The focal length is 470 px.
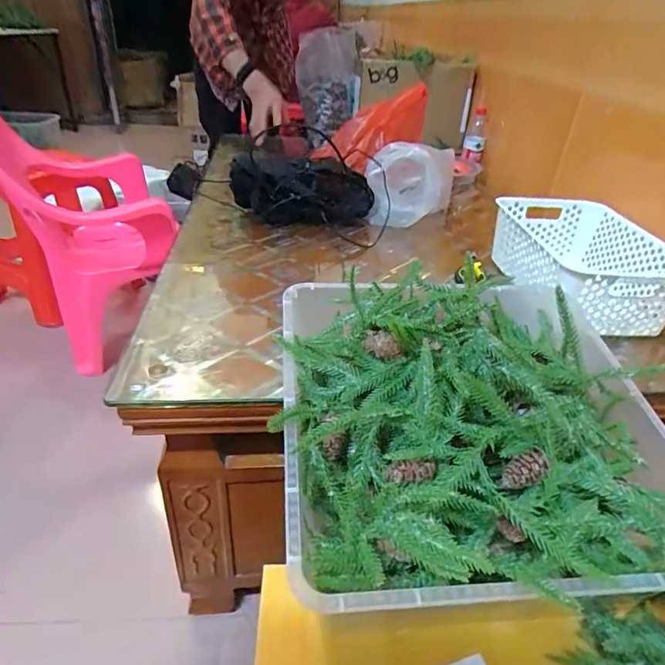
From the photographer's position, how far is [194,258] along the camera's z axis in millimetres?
873

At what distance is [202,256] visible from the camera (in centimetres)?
87.0

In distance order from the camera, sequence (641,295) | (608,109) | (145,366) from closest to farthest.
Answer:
1. (145,366)
2. (641,295)
3. (608,109)

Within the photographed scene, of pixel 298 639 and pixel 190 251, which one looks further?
pixel 190 251

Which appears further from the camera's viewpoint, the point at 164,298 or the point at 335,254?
the point at 335,254

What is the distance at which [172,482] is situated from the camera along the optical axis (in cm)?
64.1

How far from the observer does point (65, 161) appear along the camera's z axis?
1591mm

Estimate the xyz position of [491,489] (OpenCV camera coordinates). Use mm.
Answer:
(101, 100, 304)

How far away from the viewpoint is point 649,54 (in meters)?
0.939

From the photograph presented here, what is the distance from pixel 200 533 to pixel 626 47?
1.196 meters

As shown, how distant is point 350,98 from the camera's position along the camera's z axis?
1660mm

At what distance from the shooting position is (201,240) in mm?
957

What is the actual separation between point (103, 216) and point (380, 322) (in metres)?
1.049

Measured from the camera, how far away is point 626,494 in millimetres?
321

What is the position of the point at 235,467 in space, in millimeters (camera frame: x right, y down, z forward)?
(-132, 183, 646)

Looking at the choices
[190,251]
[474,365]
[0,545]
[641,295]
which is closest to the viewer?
[474,365]

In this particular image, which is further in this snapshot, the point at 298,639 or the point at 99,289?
the point at 99,289

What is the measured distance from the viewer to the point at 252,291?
2.544 ft

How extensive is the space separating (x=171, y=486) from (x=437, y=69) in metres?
1.524

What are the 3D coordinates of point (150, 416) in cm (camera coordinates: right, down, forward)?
(-21.1, 9.7, 54.8)

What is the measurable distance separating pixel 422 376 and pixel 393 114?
1042 mm

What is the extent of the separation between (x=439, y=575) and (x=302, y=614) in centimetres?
17.2

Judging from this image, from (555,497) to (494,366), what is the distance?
3.82 inches
